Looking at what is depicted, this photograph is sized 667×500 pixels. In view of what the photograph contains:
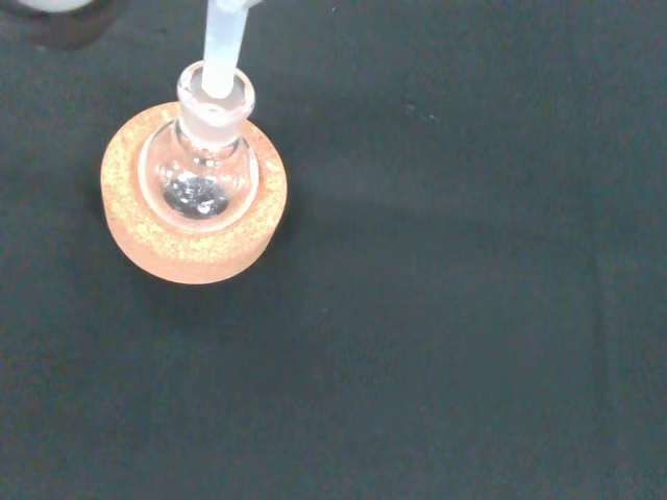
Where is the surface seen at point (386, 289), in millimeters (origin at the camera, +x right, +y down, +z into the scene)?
(25, 19, 316)

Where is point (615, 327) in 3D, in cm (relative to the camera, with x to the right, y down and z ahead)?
(15.0, 4.1, 34.6)

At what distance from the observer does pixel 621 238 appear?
0.369m

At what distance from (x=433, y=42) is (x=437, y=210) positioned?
4.37 inches

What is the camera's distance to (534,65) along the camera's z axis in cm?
39.8

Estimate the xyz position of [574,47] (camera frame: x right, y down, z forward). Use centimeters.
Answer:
(15.3, -13.1, 41.3)

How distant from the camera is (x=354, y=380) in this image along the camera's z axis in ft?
0.970

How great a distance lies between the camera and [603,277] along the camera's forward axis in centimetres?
35.6

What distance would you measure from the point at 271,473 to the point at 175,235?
109 mm

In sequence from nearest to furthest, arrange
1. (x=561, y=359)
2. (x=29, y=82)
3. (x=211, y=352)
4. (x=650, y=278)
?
(x=211, y=352) < (x=29, y=82) < (x=561, y=359) < (x=650, y=278)

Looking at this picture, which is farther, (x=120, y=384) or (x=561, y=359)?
(x=561, y=359)

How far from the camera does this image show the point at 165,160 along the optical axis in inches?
10.38

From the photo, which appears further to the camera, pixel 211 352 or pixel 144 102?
pixel 144 102

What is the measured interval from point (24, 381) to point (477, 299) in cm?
21.2

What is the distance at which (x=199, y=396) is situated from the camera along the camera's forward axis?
274mm

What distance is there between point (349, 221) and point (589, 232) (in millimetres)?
143

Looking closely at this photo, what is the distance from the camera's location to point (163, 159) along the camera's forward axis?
264 mm

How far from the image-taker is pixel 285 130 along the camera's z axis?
1.090 ft

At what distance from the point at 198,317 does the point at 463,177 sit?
0.538 feet

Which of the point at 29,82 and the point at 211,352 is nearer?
the point at 211,352

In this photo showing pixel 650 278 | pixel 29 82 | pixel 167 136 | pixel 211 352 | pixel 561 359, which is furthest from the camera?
pixel 650 278

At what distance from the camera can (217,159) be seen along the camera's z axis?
0.838ft

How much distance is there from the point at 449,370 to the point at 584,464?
80 millimetres
